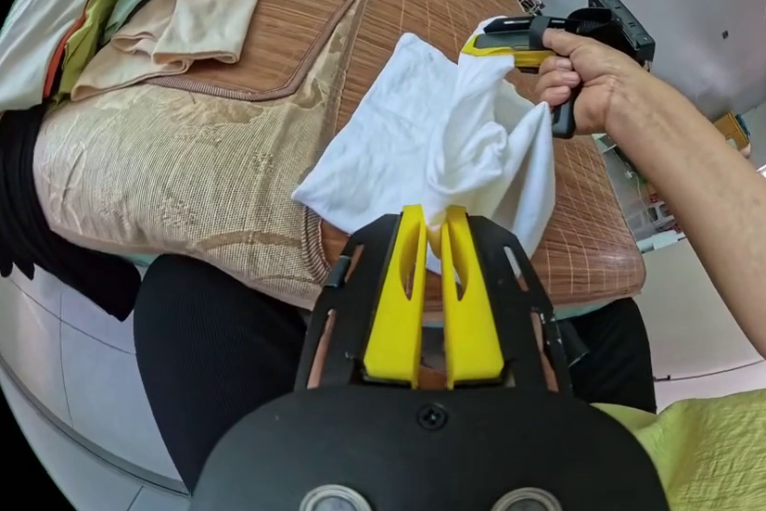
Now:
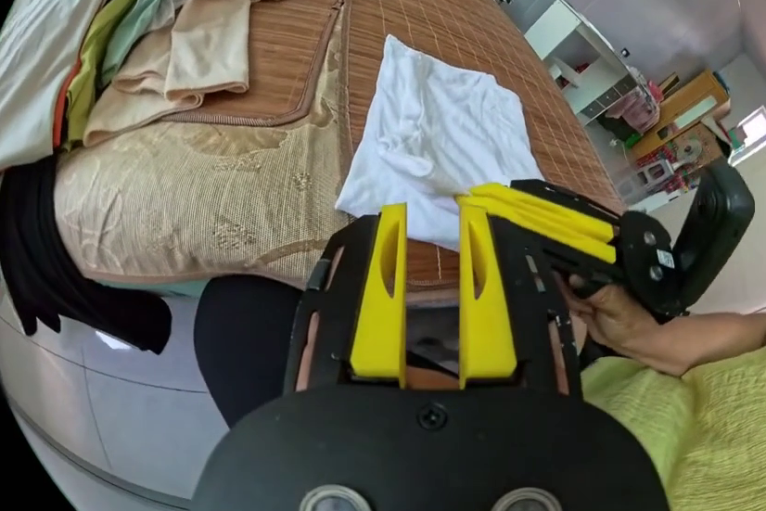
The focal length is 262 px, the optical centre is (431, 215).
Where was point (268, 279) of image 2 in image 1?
[211, 266]
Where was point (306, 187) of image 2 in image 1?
[265, 170]
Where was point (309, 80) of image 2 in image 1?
[305, 59]
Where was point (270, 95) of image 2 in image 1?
[260, 69]
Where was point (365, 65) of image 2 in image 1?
[372, 53]
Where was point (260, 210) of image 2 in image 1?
[208, 188]
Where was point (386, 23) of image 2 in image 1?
[405, 15]
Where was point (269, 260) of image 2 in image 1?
[209, 246]
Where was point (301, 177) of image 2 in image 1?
[263, 158]
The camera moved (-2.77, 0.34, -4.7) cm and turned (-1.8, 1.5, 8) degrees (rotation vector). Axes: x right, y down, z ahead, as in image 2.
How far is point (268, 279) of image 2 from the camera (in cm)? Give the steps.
In image 1: (211, 266)
Lens distortion: too large to triangulate
Depth by eye ≈ 22.3 cm
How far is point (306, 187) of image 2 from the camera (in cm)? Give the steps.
In image 1: (265, 170)
Lens distortion: too large to triangulate
Depth by eye ≈ 23.3 cm
